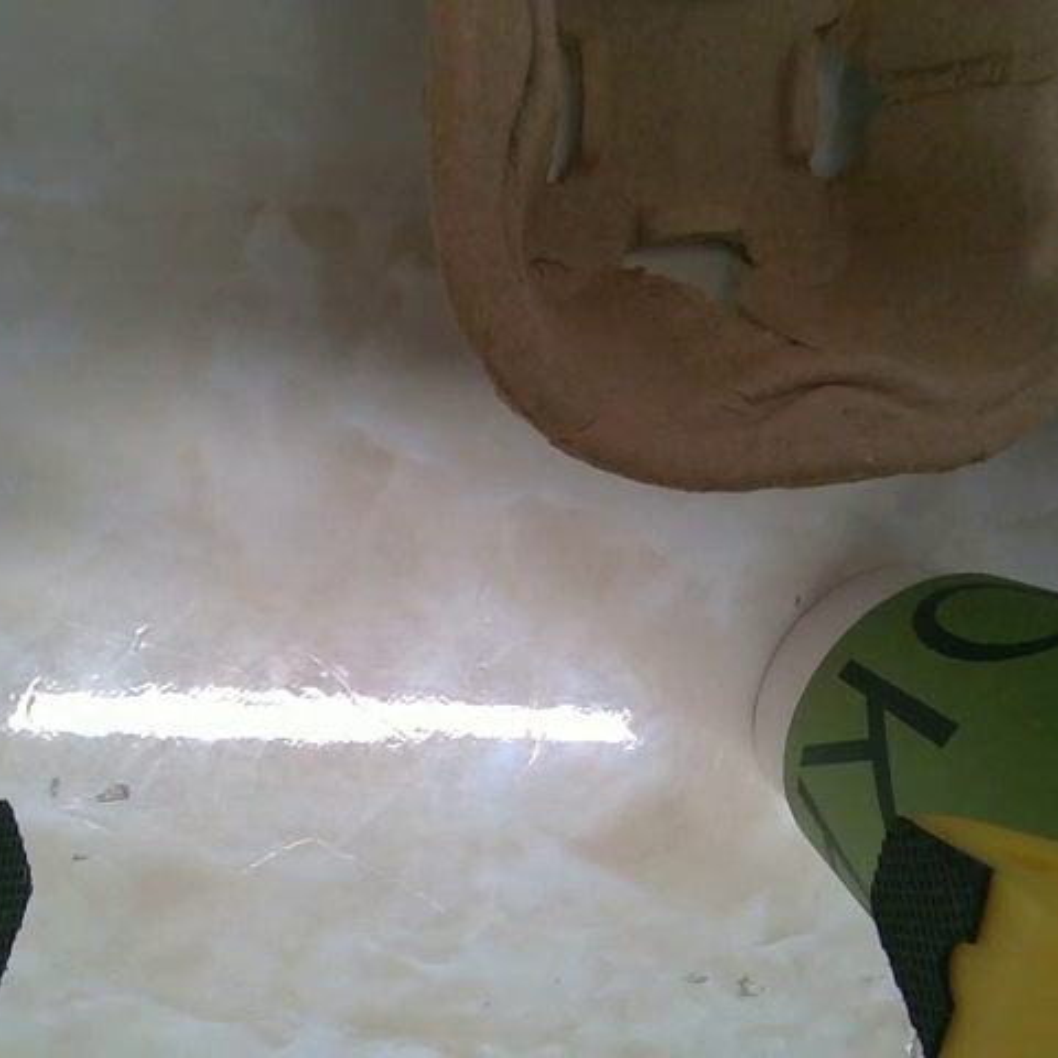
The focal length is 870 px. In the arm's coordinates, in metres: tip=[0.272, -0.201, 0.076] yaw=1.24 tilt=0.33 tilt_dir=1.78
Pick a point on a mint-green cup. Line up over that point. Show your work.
Mint-green cup: pixel (990, 699)
Spot straight below the gripper: (348, 632)
Gap right in the image ~ 0.090 m
Gap up in the image ~ -0.002 m
Image right, in the arm's axes = (cos(yaw), sin(yaw)) = (cos(1.24), sin(1.24)) = (0.325, 0.946)
Image up, in the arm's axes = (-sin(yaw), cos(yaw)) = (-0.946, 0.325)
Move = gap right * image right + gap up * image up = 0.090 * (0.325, 0.946) + (-0.002) * (-0.946, 0.325) = (0.031, 0.084) m
Target = tip + move = (0.272, -0.201) + (0.031, 0.084) = (0.303, -0.117) m
Length of the move = sqrt(0.031**2 + 0.084**2) = 0.090 m
Lined up before the move (within 0.02 m)? 0.090 >= 0.02, so no
